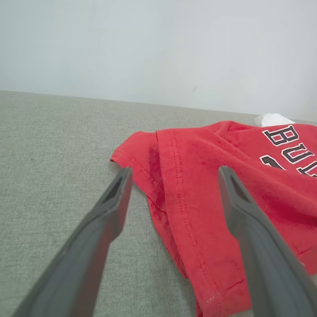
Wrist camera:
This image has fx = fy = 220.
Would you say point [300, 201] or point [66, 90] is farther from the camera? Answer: point [66, 90]
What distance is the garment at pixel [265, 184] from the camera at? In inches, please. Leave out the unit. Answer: 7.3
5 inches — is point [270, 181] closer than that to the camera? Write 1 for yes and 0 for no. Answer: 0
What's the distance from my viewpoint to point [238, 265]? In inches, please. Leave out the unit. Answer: 5.8
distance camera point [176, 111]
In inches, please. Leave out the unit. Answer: 15.1
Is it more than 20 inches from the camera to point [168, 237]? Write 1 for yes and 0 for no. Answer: 0
